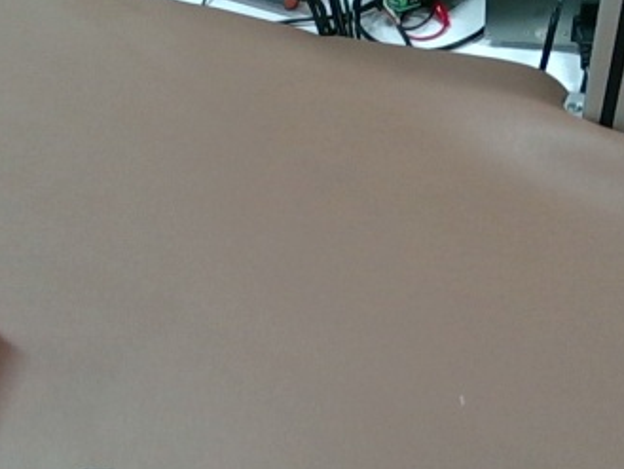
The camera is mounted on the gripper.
From the camera, the spot at [465, 63] is more distant than the spot at [169, 356] by 5.4 inches.
Of the two, the spot at [492, 204] and the spot at [442, 395], the farther is the spot at [492, 204].
Looking through the camera, the spot at [372, 304] is about 19.1 inches away.
The camera is separated from the spot at [604, 150] by 20.9 inches.
The range from the camera to the spot at [317, 200] is 21.9 inches.
